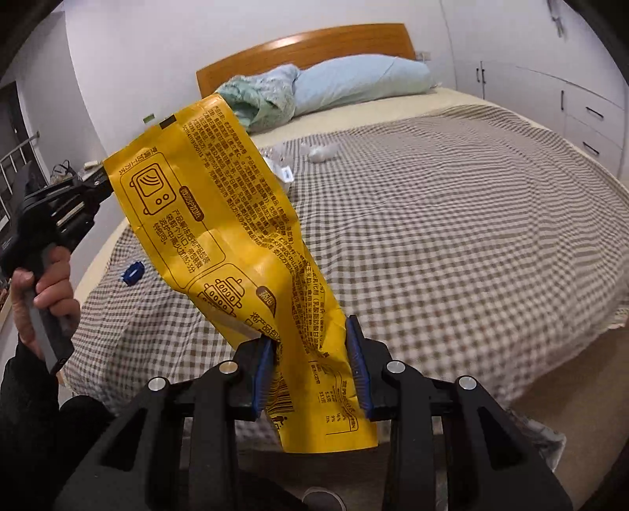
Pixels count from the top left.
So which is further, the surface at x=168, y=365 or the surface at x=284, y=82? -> the surface at x=284, y=82
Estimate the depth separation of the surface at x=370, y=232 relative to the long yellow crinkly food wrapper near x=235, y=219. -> 8.2 inches
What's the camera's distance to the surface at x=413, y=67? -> 36.7 inches
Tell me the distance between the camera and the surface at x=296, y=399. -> 4.0 inches
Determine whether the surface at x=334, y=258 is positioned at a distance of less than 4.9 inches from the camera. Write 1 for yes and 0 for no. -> 0
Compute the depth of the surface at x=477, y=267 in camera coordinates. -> 8.6 inches
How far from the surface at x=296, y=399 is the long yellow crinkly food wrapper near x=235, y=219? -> 3.4 inches
